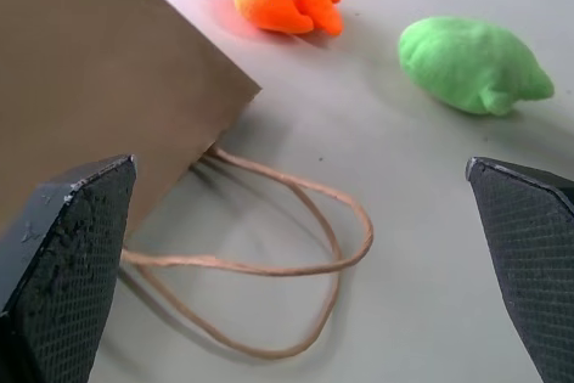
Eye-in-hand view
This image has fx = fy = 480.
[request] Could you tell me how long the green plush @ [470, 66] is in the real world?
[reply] I'd say 4.4 inches.
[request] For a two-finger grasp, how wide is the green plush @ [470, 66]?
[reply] 2.4 inches, roughly.
